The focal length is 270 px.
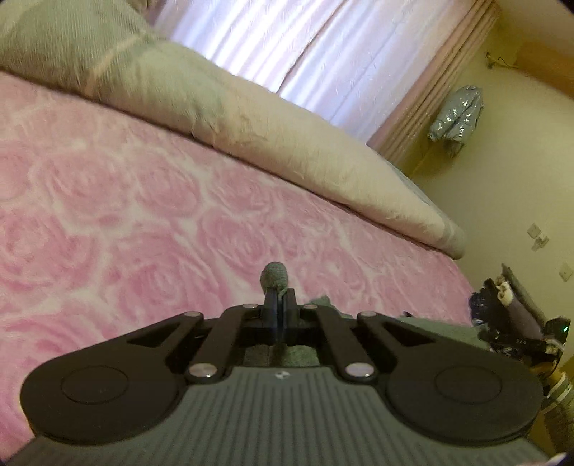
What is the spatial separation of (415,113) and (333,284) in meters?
1.884

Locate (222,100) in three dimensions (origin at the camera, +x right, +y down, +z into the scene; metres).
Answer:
(-0.113, -0.262, 0.462)

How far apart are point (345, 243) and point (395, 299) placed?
14.0cm

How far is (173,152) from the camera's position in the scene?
1.264 feet

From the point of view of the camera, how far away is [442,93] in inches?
62.84

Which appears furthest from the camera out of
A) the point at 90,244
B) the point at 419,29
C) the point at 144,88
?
the point at 419,29

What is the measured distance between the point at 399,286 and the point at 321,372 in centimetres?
49.4

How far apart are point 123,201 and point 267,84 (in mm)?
1451

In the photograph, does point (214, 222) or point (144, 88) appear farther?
point (144, 88)

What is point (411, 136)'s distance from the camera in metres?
1.784

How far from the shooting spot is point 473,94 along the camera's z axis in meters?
1.498

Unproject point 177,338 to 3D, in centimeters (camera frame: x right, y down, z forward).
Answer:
(-3.2, 3.1, 7.4)

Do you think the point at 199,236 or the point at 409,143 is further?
the point at 409,143

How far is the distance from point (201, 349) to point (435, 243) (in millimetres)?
1003

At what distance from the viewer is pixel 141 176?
0.297 meters

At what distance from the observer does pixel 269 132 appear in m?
0.502

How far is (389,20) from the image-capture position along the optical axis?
125.2 cm

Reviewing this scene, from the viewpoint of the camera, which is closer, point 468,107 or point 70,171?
point 70,171

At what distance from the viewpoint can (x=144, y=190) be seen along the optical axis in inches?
11.13

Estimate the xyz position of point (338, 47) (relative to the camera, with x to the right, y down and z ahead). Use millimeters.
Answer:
(354, -1175, 1340)

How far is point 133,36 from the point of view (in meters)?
0.401

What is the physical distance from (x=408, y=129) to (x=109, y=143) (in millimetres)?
1995

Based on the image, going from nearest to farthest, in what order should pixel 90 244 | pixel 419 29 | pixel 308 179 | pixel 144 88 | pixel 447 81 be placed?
1. pixel 90 244
2. pixel 144 88
3. pixel 308 179
4. pixel 419 29
5. pixel 447 81
